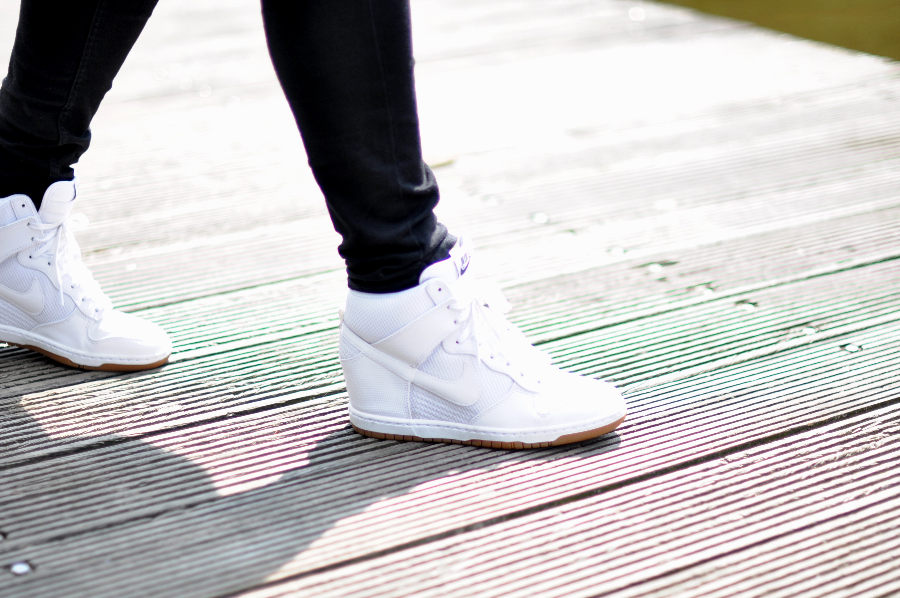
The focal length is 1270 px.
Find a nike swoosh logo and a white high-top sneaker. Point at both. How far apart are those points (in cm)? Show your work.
Nike swoosh logo: at (420, 378), depth: about 116.7 cm
White high-top sneaker: at (461, 369), depth: about 116.1 cm
Offset across the image: about 3.8 cm
Depth offset = 116.7 - 116.1 = 0.6 cm
Straight-line distance = sqrt(offset across the image^2 + depth offset^2) = sqrt(3.8^2 + 0.6^2) = 3.8 cm
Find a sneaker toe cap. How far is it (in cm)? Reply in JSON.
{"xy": [130, 336], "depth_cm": 129.9}
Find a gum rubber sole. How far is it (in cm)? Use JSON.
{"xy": [499, 442], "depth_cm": 116.4}
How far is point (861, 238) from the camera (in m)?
1.611
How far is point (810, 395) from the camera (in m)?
1.238
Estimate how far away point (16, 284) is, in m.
1.283
